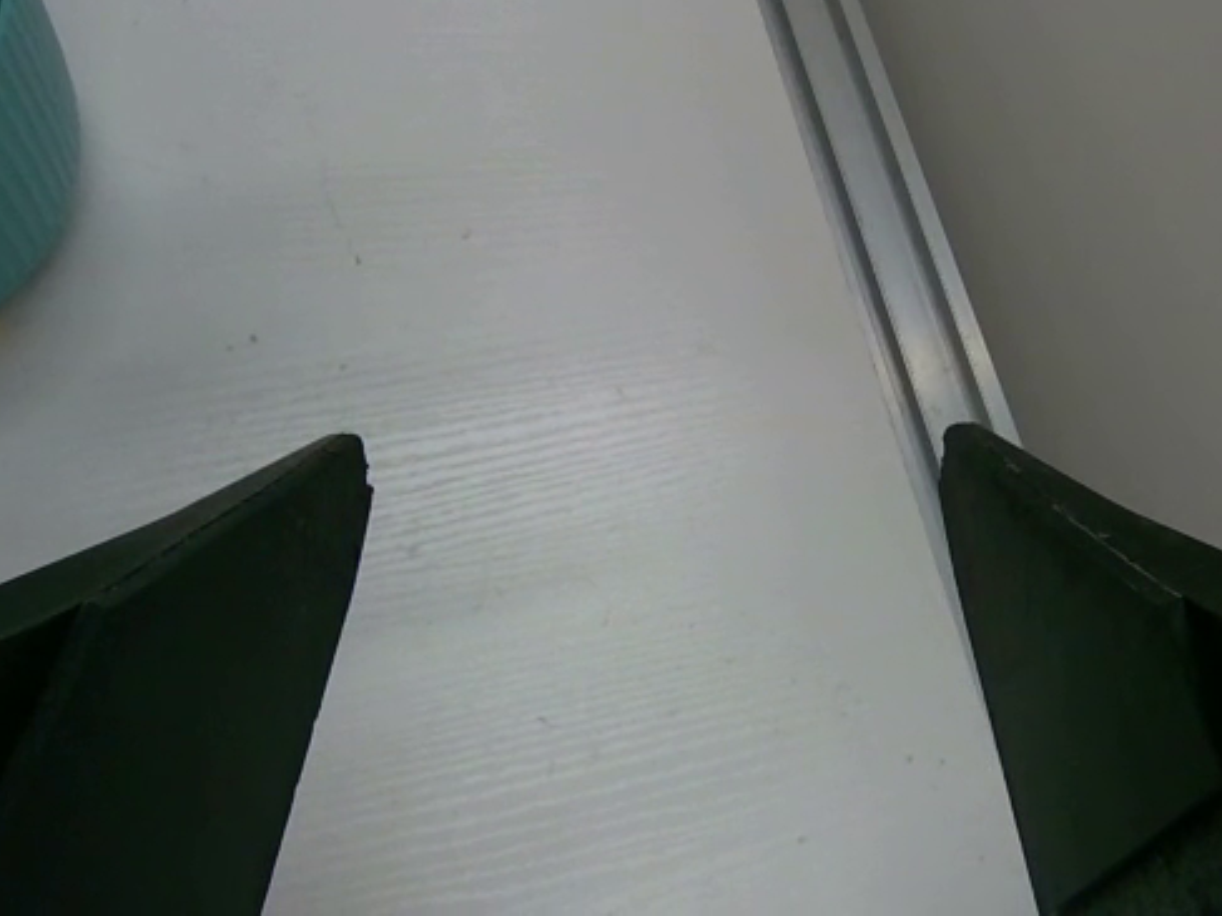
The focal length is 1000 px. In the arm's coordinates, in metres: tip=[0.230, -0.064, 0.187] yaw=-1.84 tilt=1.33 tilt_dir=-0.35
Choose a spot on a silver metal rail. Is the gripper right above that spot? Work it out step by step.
Silver metal rail: pixel (846, 139)
Spot straight below the gripper: (513, 623)
Gap right in the image ≈ 0.129 m
Gap up in the image ≈ 0.204 m
Image right, in the arm's axes = (cos(yaw), sin(yaw)) = (cos(-1.84), sin(-1.84)) = (-0.266, -0.964)
Image up, in the arm's axes = (-sin(yaw), cos(yaw)) = (0.964, -0.266)
Move = gap right × image right + gap up × image up = 0.129 × (-0.266, -0.964) + 0.204 × (0.964, -0.266) = (0.162, -0.179) m
Target = tip + move = (0.230, -0.064) + (0.162, -0.179) = (0.392, -0.243) m
Length of the move = √(0.162² + (-0.179)²) = 0.241 m
Lined up (within 0.02 m)? 0.241 ≥ 0.02, so no
